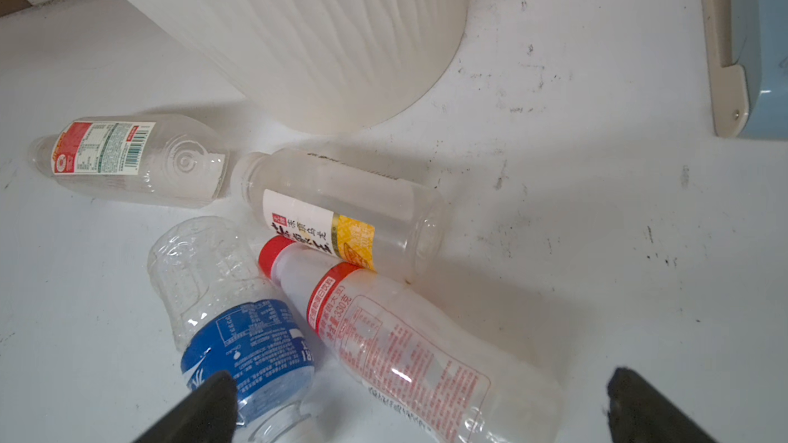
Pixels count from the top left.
Query: The capless bottle at (x=124, y=159) or the blue-label bottle at (x=247, y=346): which is farther from the fingertips of the gripper?
Result: The capless bottle
Query: To reach the capless bottle at (x=124, y=159) in this image, which way should the red-cap bottle at (x=397, y=363) go vertically?
Result: Up
Query: gripper close to the yellow-label bottle at (x=349, y=213): should it move right or left to back off?
Result: Right
Query: Which direction, right or left, gets the blue-label bottle at (x=247, y=346) over to the red-cap bottle at (x=397, y=363)?
Result: Right
Query: To be placed on the red-cap bottle at (x=397, y=363), does the yellow-label bottle at (x=349, y=213) have to go down or up in the frame?
Result: Down
